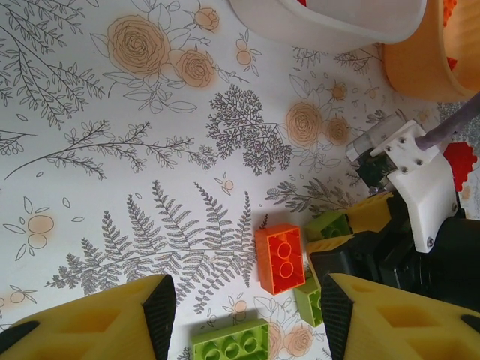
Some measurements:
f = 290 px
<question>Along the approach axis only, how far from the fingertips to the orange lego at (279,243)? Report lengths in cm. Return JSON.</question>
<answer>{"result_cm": 11}</answer>
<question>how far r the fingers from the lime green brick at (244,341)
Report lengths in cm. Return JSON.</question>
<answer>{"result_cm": 16}</answer>
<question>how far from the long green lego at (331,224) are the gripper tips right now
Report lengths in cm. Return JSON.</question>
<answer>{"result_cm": 18}</answer>
